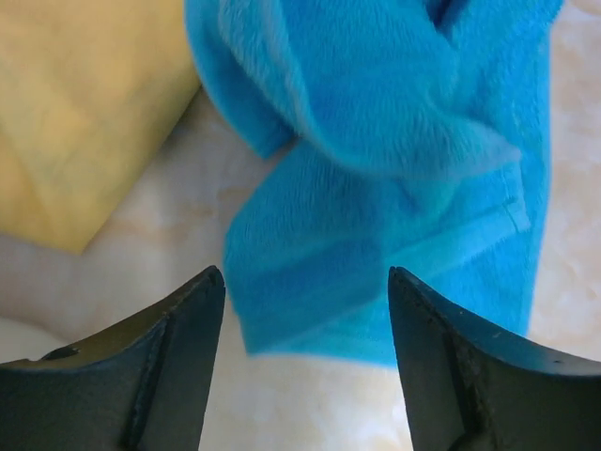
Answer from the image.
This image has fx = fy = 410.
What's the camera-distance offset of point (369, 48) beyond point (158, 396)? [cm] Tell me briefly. 4 centimetres behind.
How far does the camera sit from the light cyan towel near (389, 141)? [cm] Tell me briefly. Around 12 centimetres.
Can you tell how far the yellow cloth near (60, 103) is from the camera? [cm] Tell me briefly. Close to 14 centimetres.
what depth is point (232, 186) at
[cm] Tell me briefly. 16 centimetres.
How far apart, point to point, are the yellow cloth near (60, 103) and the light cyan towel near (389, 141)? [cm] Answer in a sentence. That's roughly 11 centimetres.
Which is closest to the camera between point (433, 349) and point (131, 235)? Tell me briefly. Should be point (433, 349).
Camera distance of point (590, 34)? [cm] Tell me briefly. Roughly 15 centimetres from the viewpoint.
